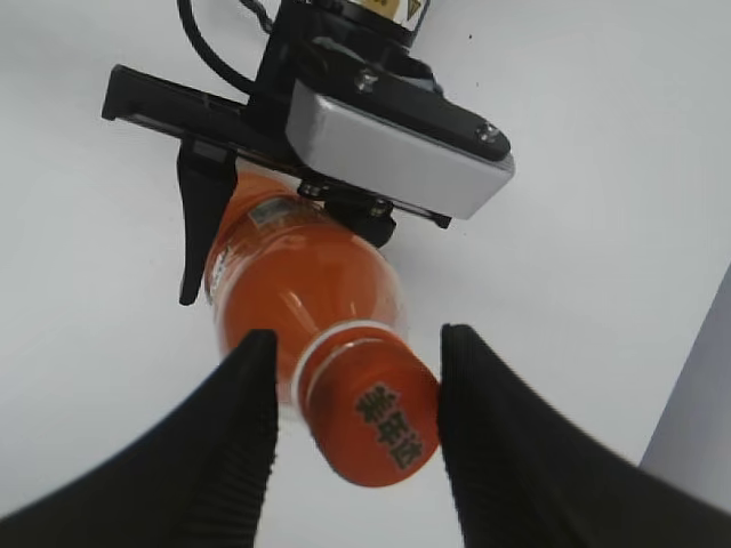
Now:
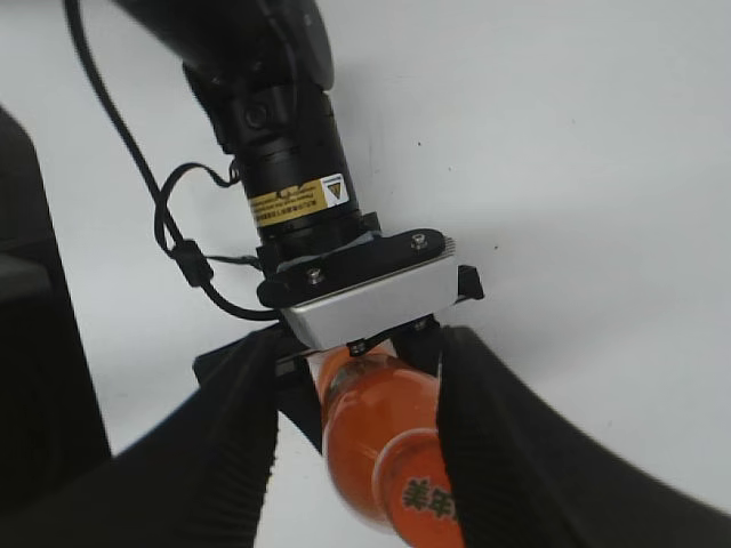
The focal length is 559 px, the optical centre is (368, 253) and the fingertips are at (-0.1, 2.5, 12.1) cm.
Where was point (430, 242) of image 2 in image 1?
[497, 141]
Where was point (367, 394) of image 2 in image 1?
[318, 248]
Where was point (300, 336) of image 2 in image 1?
[295, 134]
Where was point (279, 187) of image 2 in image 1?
out of view
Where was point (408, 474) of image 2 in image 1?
[378, 376]
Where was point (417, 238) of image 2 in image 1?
[490, 127]
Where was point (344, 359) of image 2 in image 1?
[283, 189]
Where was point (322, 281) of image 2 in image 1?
[368, 93]
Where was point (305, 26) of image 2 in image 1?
out of view
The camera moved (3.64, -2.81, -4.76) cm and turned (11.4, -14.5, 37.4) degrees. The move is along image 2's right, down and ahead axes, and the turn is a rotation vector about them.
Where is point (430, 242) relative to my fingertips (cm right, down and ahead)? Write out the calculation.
In image 1: (497, 141)
Lens distortion: small
With the camera's turn undone = (497, 141) rotated by (-11.4, 14.5, -37.4) degrees = (574, 139)
Shift in x = 574 - 430 = 144 px
Pixels from centre = 574 - 368 = 206 px
Depth = (focal length * move right - pixels from centre * move ahead) / shift = (559 * 3.64 - 206 * (-4.76)) / 144 = (2034.76 - (-980.56)) / 144 = 3015.32 / 144 = 20.9 cm
Right of the camera = (x - centre x) * depth / focal length = (430 - 368) * 20.9 / 559 = 2.3 cm
Down from the camera = (y - centre y) * depth / focal length = (242 - 253) * 20.9 / 559 = -0.4 cm
From the fingertips = (right, down, depth) - fingertips = (2.3, -0.4, 20.9) - (-0.1, 2.5, 12.1) = (2.4, -2.9, 8.8) cm
Would closing now pinch that exact spot? no
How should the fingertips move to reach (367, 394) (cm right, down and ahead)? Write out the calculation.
In image 1: (318, 248)
Lens distortion: small
With the camera's turn undone = (318, 248) rotated by (-11.4, 14.5, -37.4) degrees = (495, 340)
Shift in x = 495 - 367 = 128 px
Pixels from centre = 495 - 368 = 127 px
Depth = (focal length * move right - pixels from centre * move ahead) / shift = (559 * 3.64 - 127 * (-4.76)) / 128 = (2034.76 - (-604.52)) / 128 = 2639.28 / 128 = 20.6 cm
Right of the camera = (x - centre x) * depth / focal length = (367 - 368) * 20.6 / 559 = 0.0 cm
Down from the camera = (y - centre y) * depth / focal length = (394 - 253) * 20.6 / 559 = 5.2 cm
From the fingertips = (right, down, depth) - fingertips = (0.0, 5.2, 20.6) - (-0.1, 2.5, 12.1) = (0.1, 2.7, 8.5) cm
Would closing now pinch that exact spot? no
